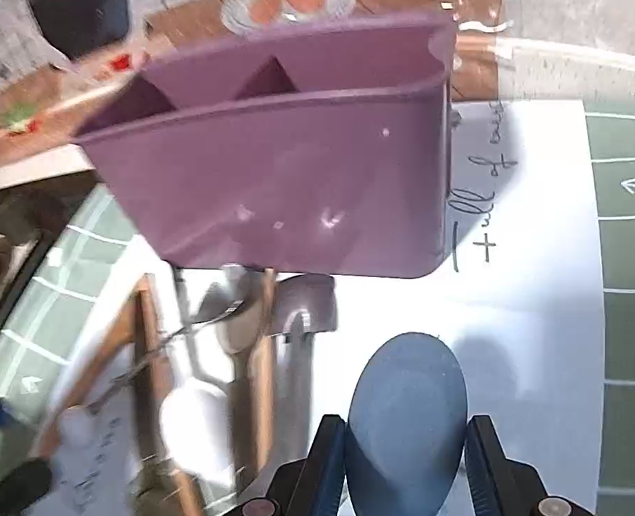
Prompt: How far would I have to move to get from the spot at (319, 155) to the spot at (120, 144) in a straight line (cm)? No need to be exact.
Response: About 10 centimetres.

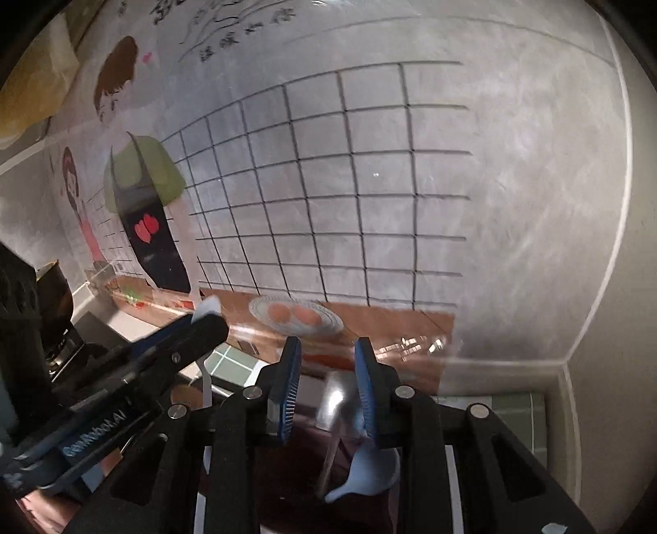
Prompt: How far would I have to move to get from the spot at (184, 347) to the spot at (350, 228) in a straight line (cm)? No need to be exact.
Response: About 14 centimetres.

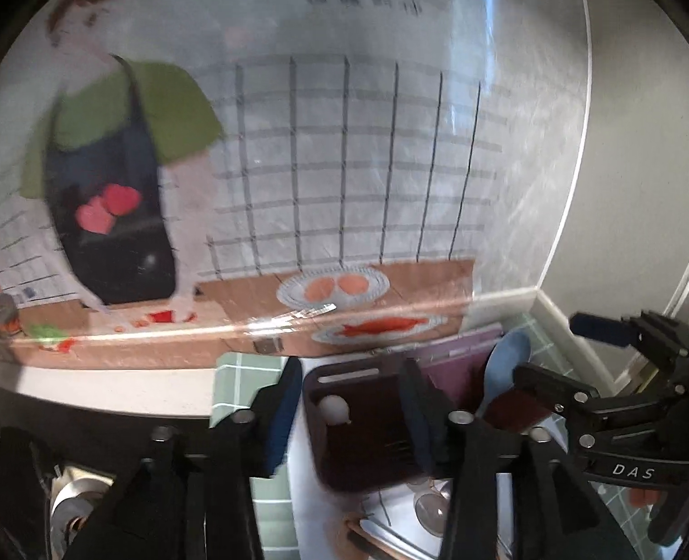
Prompt: How far would I have to move to get from the spot at (170, 218) to the spot at (170, 178) in a straight line (cm)? No need to be exact.
Response: About 4 centimetres.

